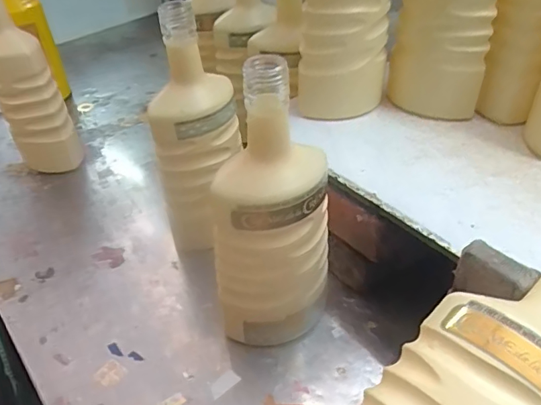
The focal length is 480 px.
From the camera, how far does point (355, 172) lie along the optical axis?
1.423 feet

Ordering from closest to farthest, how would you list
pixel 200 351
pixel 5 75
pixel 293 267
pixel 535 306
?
pixel 535 306 < pixel 293 267 < pixel 200 351 < pixel 5 75

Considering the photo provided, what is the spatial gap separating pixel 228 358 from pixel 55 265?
23.3 cm

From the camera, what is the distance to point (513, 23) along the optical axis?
0.439 meters

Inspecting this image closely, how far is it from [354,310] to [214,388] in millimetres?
153

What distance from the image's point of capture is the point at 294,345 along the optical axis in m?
0.441

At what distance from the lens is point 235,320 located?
0.422 meters

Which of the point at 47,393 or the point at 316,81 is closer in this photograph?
the point at 47,393

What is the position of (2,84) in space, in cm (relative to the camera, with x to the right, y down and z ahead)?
(-31.2, -13.8, 55.9)

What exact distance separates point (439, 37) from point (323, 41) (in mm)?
110

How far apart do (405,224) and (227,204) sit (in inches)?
5.78

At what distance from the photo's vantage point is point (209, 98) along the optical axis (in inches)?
17.37

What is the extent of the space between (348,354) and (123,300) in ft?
0.750

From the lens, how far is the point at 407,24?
0.484 m

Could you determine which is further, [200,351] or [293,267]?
[200,351]

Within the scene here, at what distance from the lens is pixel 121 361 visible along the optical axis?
0.436m

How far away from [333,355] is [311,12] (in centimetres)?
31.8

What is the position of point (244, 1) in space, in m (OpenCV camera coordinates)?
(-0.032, -0.253, 0.604)

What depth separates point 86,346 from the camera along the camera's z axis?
1.478 feet

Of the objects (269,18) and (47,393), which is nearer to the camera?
(47,393)

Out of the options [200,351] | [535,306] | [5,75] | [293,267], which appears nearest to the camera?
[535,306]

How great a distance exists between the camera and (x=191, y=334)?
0.453 m

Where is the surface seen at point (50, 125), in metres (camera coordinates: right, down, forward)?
(-0.278, -0.098, 0.607)
